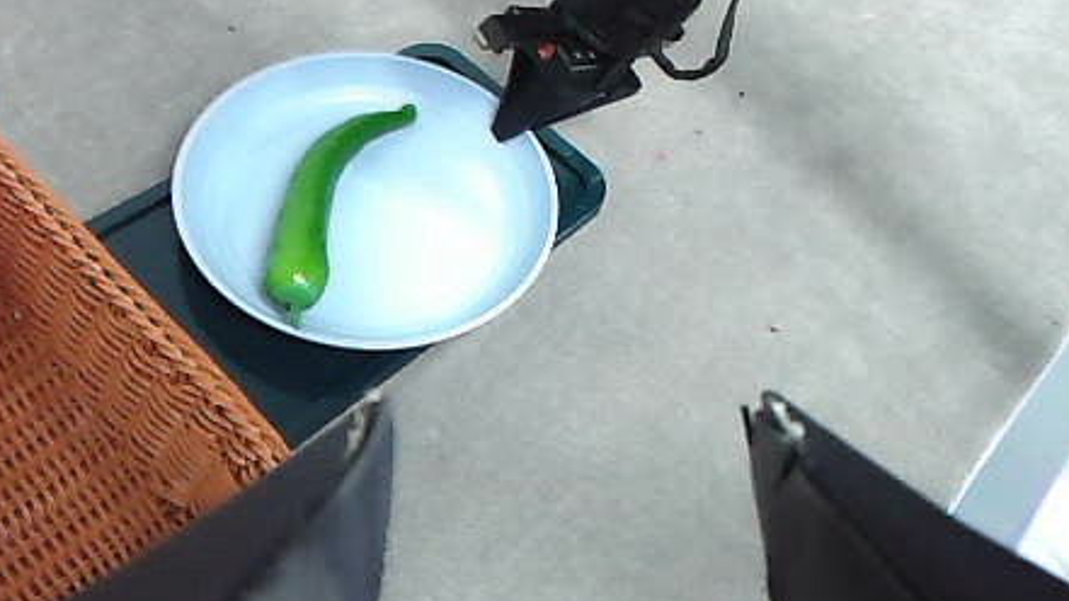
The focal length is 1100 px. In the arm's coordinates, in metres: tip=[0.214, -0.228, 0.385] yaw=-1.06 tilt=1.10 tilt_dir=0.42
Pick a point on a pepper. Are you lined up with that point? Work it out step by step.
Pepper: pixel (296, 258)
Going straight down, the gripper lands: below the picture
Gap right in the picture: about -0.083 m
Gap up in the picture: about 0.285 m
Picture right, in the arm's axes = (cos(yaw), sin(yaw)) = (cos(-1.06), sin(-1.06)) = (0.489, -0.872)
Picture up, in the arm's axes = (-sin(yaw), cos(yaw)) = (0.872, 0.489)
Move = gap right * picture right + gap up * picture up = -0.083 * (0.489, -0.872) + 0.285 * (0.872, 0.489) = (0.208, 0.212) m
Goal = tip + move = (0.214, -0.228) + (0.208, 0.212) = (0.422, -0.016) m
Distance to move = sqrt(0.208^2 + 0.212^2) = 0.297 m
Lined up (within 0.02 m)? 0.297 >= 0.02, so no
